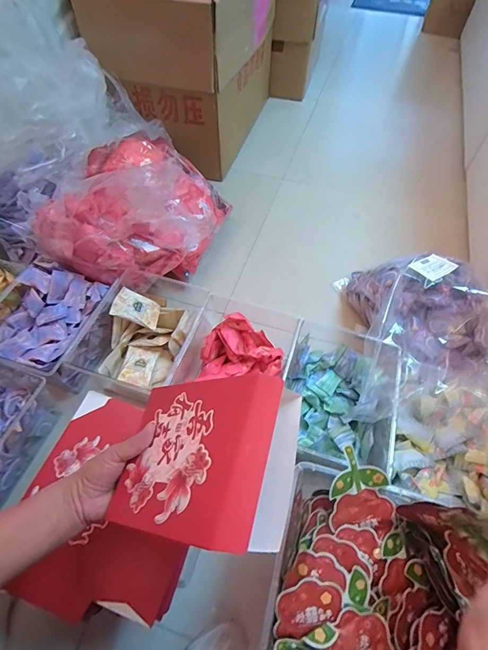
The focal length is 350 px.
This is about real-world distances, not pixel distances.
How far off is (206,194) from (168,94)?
0.32 meters

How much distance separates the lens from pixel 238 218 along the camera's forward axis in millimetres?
1083

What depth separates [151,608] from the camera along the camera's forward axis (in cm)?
40.5

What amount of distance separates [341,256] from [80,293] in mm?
805

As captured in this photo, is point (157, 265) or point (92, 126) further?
point (92, 126)

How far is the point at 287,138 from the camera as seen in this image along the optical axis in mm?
1311

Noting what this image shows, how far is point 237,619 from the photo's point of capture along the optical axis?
1.824ft

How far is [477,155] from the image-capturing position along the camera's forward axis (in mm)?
1124

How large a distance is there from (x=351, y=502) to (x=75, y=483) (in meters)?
0.35

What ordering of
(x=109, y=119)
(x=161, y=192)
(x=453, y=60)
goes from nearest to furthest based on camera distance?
(x=161, y=192)
(x=109, y=119)
(x=453, y=60)

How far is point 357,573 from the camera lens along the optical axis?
1.490ft

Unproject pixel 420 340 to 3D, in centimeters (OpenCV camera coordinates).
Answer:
(36.5, 3.2, 71.2)

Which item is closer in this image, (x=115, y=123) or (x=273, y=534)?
(x=273, y=534)

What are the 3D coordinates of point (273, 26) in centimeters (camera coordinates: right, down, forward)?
(11.1, -110.6, 128.1)

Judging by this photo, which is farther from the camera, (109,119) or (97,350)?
(109,119)

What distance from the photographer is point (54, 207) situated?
745 millimetres

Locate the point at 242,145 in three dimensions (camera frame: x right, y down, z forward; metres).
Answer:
(-0.005, -0.653, 1.256)

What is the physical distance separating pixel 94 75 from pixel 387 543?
1.16 m

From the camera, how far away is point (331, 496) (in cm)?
46.8

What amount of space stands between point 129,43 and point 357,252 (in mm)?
929

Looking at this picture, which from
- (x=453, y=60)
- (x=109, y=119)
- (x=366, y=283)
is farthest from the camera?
(x=453, y=60)

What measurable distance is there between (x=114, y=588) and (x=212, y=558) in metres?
0.23

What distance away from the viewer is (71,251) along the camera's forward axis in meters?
0.74
